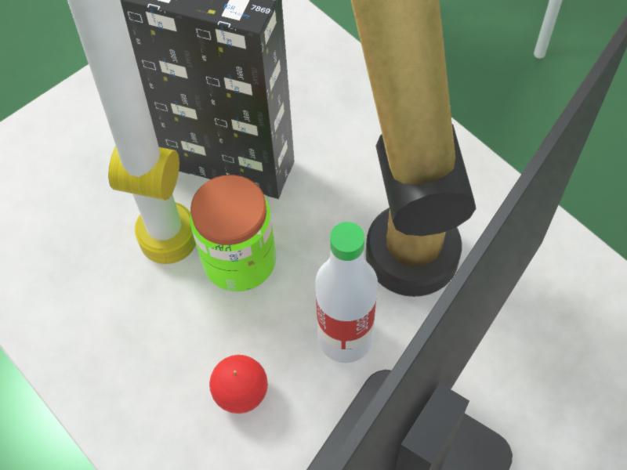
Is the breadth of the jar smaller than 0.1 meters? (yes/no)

Yes.

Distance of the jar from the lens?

0.894 meters.

